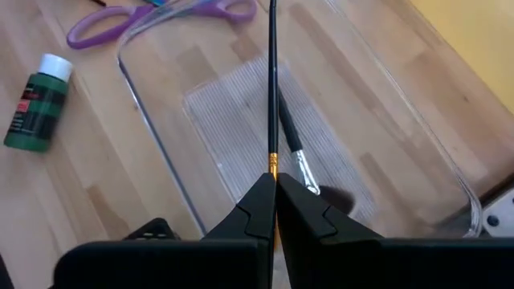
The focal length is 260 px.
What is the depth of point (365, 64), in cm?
28.7
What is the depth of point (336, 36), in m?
0.29
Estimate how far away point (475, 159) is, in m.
0.26
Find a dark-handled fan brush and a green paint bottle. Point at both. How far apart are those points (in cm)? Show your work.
Dark-handled fan brush: pixel (338, 197), depth ≈ 25.6 cm
Green paint bottle: pixel (43, 96), depth ≈ 25.6 cm
Gap across the image ≈ 30.5 cm
Depth gap = 25.6 − 25.6 = 0.0 cm
Straight-line distance = √(gap across the image² + depth gap²) = √(30.5² + 0.0²) = 30.5 cm
